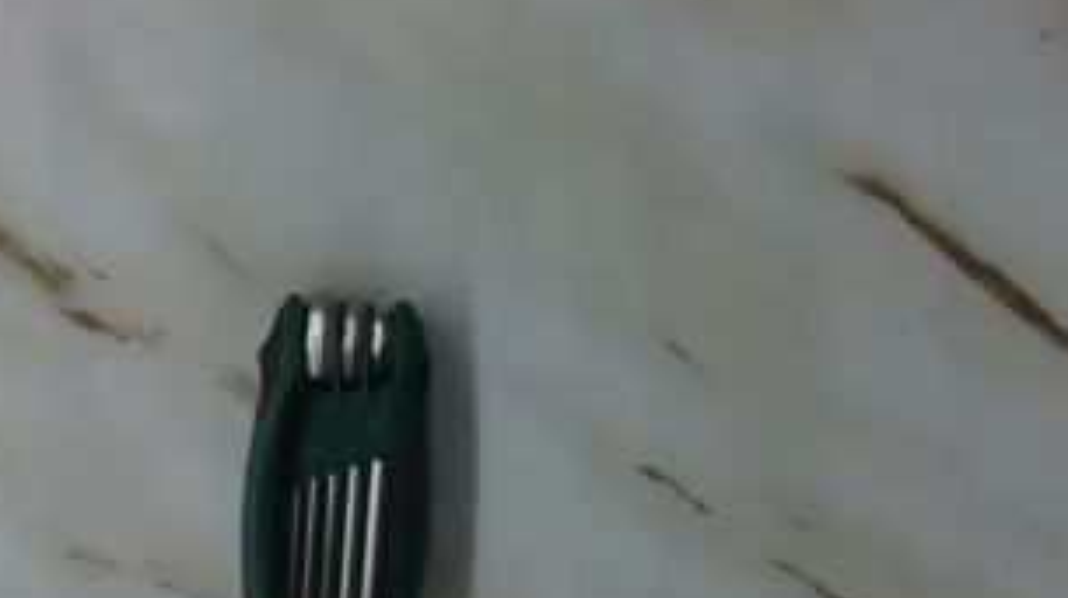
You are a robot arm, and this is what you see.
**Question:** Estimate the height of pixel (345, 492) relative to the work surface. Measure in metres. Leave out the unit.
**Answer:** 0.018

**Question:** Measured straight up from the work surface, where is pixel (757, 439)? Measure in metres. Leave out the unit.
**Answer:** 0.000

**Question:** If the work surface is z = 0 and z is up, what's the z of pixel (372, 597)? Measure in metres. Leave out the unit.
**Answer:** 0.019

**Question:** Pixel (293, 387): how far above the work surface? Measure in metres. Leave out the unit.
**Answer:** 0.019

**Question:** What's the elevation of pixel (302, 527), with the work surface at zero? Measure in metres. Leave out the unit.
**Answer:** 0.018

